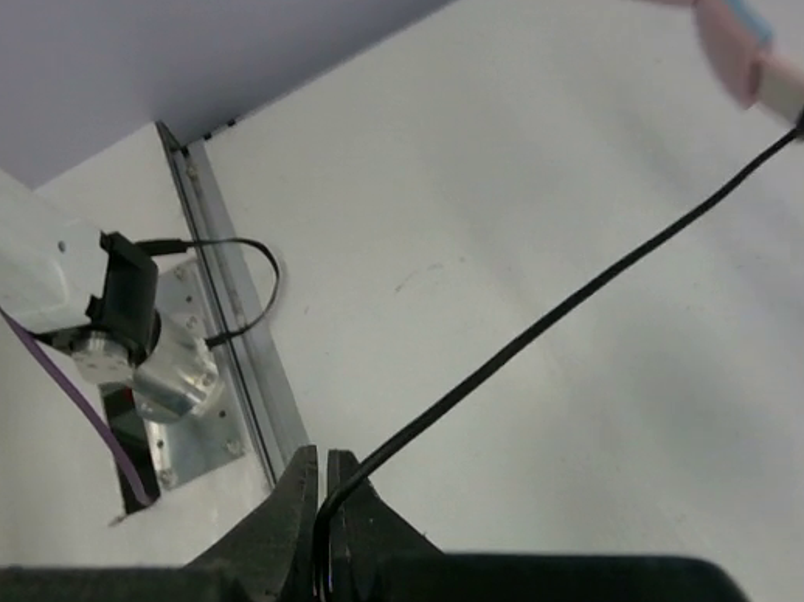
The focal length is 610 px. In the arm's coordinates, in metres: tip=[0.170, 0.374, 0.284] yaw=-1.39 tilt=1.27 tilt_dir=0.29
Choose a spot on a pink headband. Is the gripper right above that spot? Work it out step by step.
Pink headband: at (738, 38)
Spot straight below the gripper: (469, 558)
Offset right in the image ≈ 0.139 m
Offset up in the image ≈ 0.148 m
Image right, in the arm's axes = (cos(yaw), sin(yaw)) = (cos(-1.39), sin(-1.39)) = (0.180, -0.984)
Image up, in the arm's axes = (-sin(yaw), cos(yaw)) = (0.984, 0.180)
Move = offset right * image right + offset up * image up = 0.139 * (0.180, -0.984) + 0.148 * (0.984, 0.180) = (0.171, -0.110) m
New position = tip + move = (0.170, 0.374) + (0.171, -0.110) = (0.341, 0.264) m
Distance to move = sqrt(0.171^2 + (-0.110)^2) = 0.203 m
Lined up (within 0.02 m)? 0.203 >= 0.02, so no
